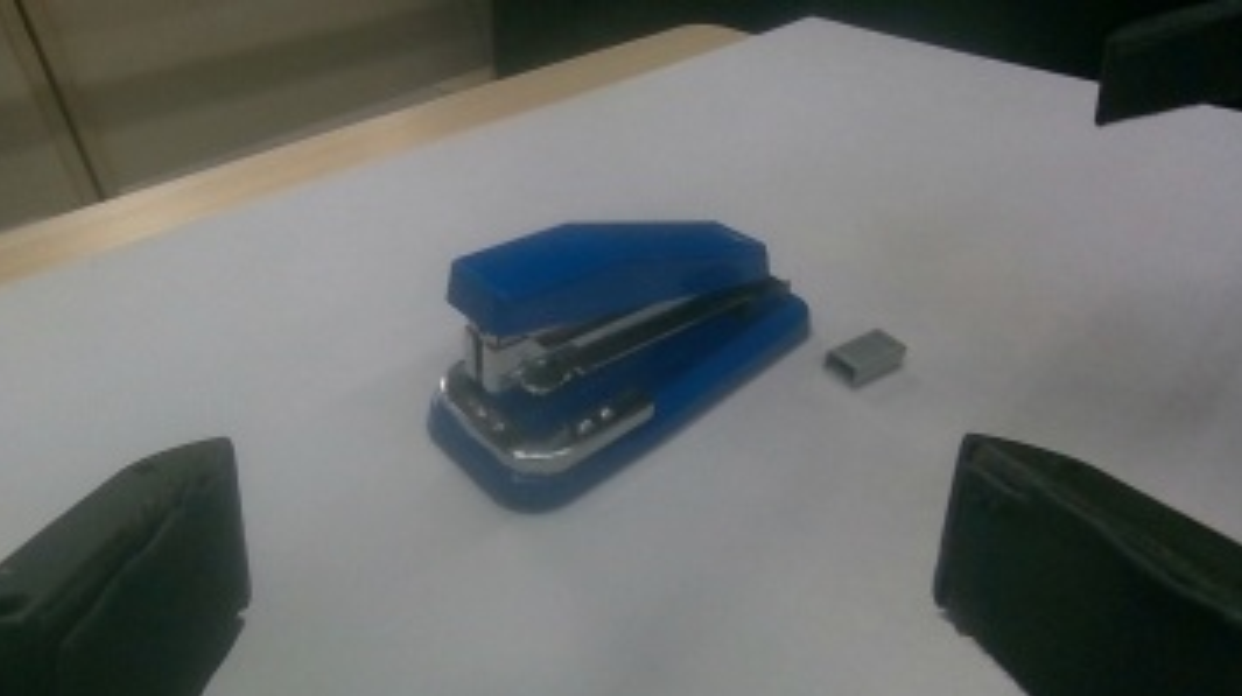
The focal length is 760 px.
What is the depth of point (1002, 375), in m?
0.248
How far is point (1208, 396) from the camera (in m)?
0.238
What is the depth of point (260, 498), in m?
0.218
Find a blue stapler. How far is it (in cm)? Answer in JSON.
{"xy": [631, 316], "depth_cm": 22.6}
